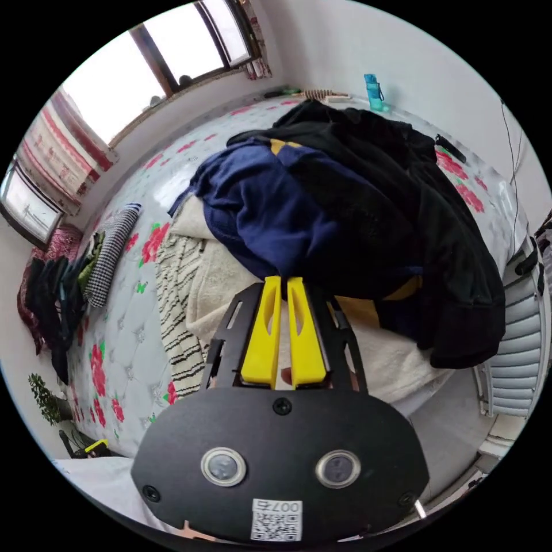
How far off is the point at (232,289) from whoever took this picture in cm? 31.6 cm
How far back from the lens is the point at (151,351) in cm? 37.9 cm
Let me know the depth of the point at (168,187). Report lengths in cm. 70.1 cm
